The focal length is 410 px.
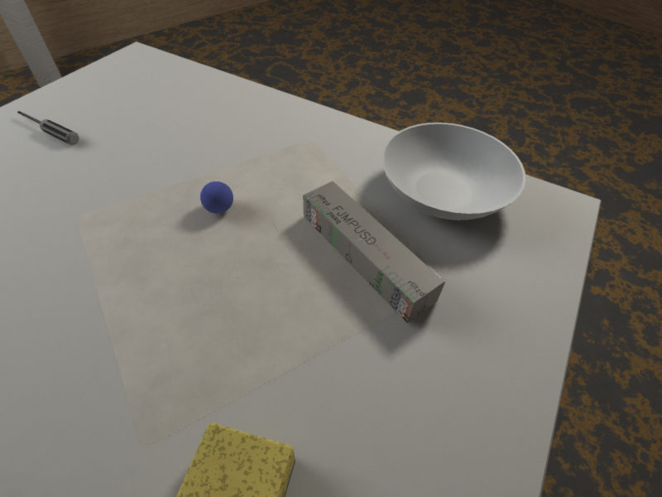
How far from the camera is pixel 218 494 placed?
29.1cm

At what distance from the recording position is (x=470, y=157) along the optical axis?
1.887ft

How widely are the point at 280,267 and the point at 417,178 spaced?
0.770 feet

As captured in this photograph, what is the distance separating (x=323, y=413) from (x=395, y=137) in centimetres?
36.5

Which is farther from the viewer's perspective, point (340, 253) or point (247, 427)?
point (340, 253)

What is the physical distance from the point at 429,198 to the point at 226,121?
0.34 m

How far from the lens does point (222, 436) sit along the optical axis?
1.037 ft

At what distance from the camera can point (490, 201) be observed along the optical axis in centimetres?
52.7

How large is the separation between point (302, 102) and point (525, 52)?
7.402ft

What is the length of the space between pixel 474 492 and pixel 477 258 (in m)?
0.25

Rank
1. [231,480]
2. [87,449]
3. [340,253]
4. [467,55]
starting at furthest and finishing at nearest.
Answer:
[467,55] > [340,253] > [87,449] > [231,480]

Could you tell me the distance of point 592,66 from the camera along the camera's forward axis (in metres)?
2.30

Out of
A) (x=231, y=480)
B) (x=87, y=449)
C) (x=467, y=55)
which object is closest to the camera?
(x=231, y=480)

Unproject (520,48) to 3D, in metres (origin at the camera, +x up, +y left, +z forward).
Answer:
(1.183, -1.124, 2.421)

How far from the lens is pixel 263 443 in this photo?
31.4 centimetres

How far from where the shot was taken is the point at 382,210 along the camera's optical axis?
0.53 meters

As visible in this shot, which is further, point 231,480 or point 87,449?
point 87,449

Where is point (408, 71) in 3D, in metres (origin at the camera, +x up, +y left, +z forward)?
(0.949, -0.416, 2.197)

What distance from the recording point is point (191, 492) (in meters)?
0.29

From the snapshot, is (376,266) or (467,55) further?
(467,55)

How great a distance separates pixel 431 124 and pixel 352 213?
20.3cm

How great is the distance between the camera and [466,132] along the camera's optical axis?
22.52 inches

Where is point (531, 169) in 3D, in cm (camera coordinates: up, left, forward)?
(32.7, -83.1, 169.4)
